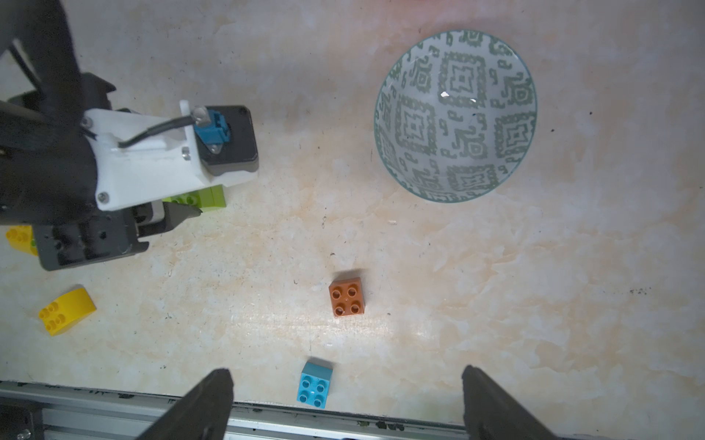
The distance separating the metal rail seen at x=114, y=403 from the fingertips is 16 inches.
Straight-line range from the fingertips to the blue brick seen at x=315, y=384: 8 inches.
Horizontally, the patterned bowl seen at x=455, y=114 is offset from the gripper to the right.
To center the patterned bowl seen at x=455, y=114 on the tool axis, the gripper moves 4 inches to the right and 3 inches up.
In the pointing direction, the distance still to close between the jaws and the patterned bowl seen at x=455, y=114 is 7 inches.
